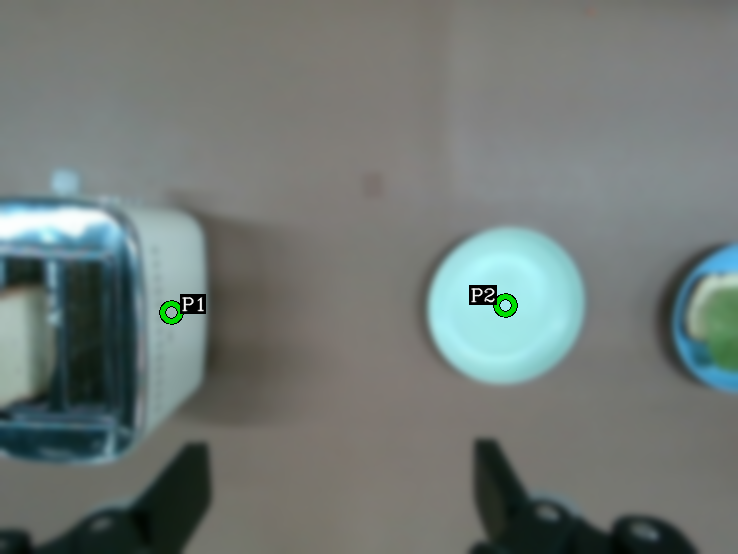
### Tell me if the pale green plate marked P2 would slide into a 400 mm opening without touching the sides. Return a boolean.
true

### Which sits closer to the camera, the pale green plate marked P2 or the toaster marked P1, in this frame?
the toaster

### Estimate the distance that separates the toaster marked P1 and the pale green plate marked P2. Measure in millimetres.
400 mm

